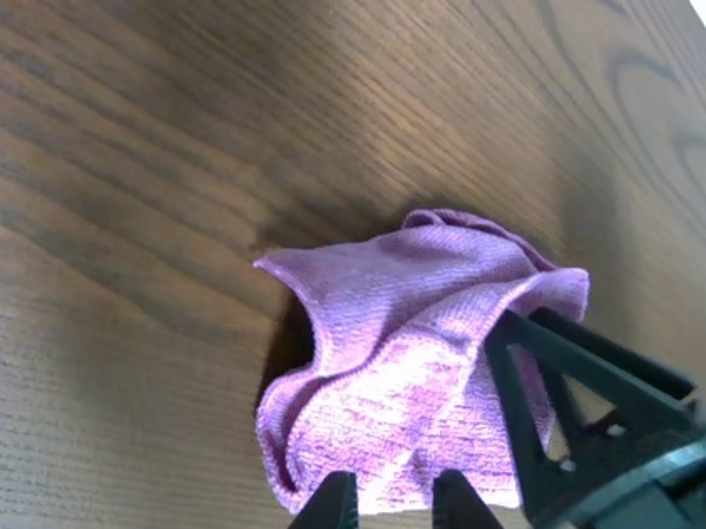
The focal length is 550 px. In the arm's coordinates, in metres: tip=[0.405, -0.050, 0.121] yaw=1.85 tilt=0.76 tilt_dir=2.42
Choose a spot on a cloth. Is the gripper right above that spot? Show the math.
Cloth: at (383, 412)
Going straight down, the gripper lands at: (155, 371)
Error right in the picture: about 0.082 m
Error up in the picture: about -0.022 m
Picture right, in the arm's axes = (cos(yaw), sin(yaw)) = (cos(1.85), sin(1.85)) = (-0.276, 0.961)
Picture up, in the arm's axes = (-sin(yaw), cos(yaw)) = (-0.961, -0.276)
Move = error right * picture right + error up * picture up = 0.082 * (-0.276, 0.961) + (-0.022) * (-0.961, -0.276) = (-0.001, 0.085) m
Target = tip + move = (0.405, -0.050) + (-0.001, 0.085) = (0.404, 0.035) m
Distance to move = sqrt((-0.001)^2 + 0.085^2) = 0.085 m
Lined up (within 0.02 m)? 0.085 >= 0.02, so no
